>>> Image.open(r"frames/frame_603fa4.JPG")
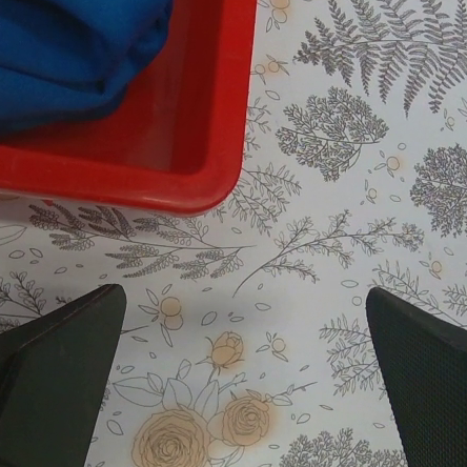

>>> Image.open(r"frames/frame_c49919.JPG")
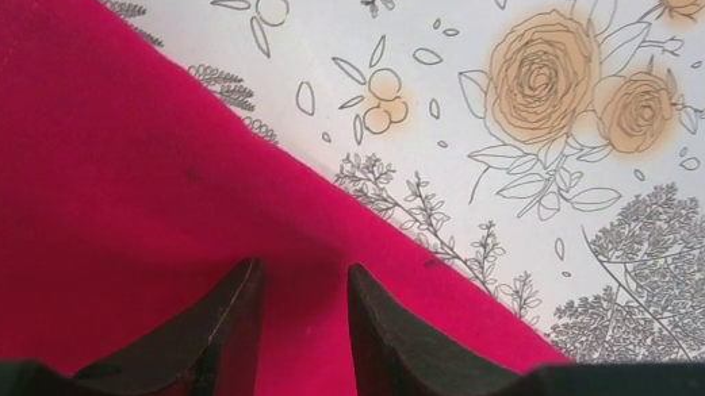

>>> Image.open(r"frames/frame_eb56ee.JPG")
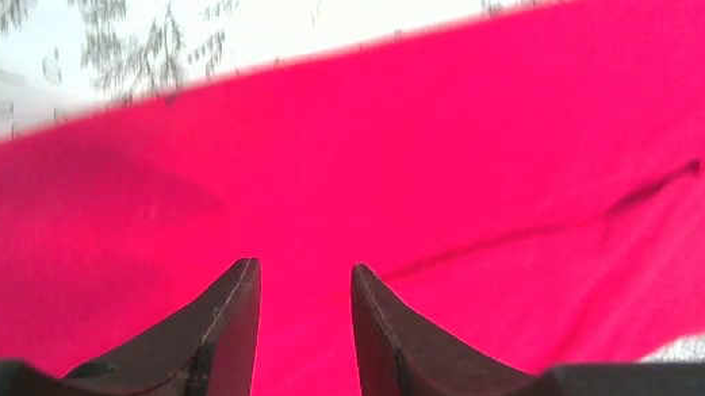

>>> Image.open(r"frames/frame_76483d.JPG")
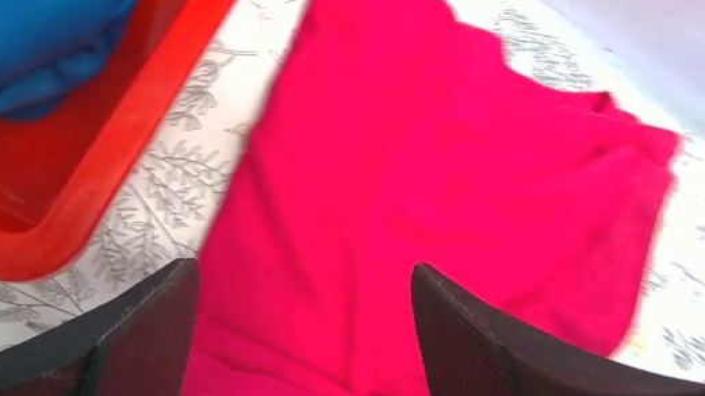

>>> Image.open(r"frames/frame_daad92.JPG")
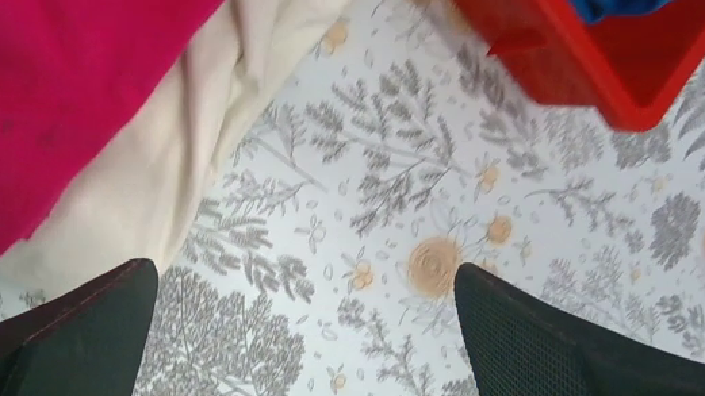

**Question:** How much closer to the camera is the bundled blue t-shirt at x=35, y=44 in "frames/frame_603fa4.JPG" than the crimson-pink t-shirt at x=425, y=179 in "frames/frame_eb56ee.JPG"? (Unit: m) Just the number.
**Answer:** 0.085

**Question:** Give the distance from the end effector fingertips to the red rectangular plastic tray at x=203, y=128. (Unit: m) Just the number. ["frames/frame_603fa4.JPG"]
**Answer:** 0.064

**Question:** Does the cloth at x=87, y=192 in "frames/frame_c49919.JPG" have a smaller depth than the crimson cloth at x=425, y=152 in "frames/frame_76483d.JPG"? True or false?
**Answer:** True

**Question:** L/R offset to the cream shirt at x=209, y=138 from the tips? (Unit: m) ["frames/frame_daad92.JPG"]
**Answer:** 0.044 to the left

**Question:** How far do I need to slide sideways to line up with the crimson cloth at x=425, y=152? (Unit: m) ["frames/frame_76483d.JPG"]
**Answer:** 0.061 to the right

